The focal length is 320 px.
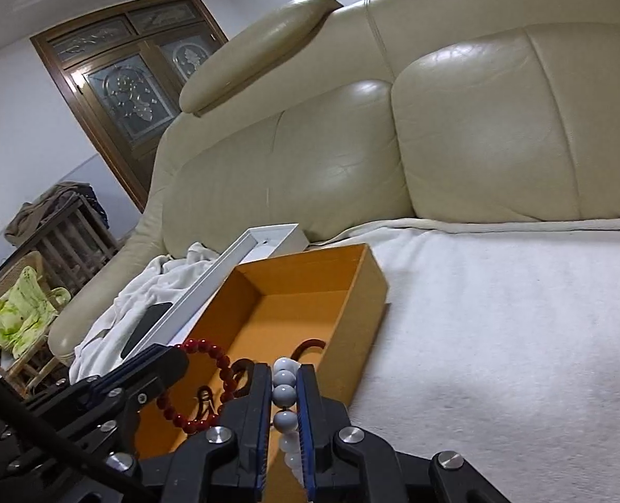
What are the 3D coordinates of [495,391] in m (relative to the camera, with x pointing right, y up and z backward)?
(0.139, -0.097, -0.192)

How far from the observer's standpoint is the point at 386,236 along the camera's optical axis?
446mm

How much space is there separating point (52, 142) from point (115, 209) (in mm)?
904

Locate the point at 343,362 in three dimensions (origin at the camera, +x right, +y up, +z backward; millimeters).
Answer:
(28, -89, -247)

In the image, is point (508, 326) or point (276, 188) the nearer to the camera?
point (508, 326)

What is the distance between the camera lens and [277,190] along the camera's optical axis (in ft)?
1.893

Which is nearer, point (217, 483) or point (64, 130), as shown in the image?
point (217, 483)

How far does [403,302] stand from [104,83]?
134.73 inches

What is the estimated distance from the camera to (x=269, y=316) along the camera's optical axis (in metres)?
0.402

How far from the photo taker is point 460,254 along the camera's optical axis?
1.133 ft

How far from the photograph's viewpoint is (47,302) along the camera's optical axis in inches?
45.84

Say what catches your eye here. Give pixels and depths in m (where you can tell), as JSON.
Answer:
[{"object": "wicker chair", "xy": [33, 262], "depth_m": 1.249}, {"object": "white bead bracelet", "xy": [285, 393]}, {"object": "box", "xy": [357, 313], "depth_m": 0.273}]

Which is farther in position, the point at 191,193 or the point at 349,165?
the point at 191,193

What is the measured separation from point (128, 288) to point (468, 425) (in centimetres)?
85.1

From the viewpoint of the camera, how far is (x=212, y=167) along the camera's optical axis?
0.737 m

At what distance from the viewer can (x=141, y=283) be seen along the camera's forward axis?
792 mm

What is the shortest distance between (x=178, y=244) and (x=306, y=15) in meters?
0.661

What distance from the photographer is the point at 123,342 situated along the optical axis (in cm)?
54.9
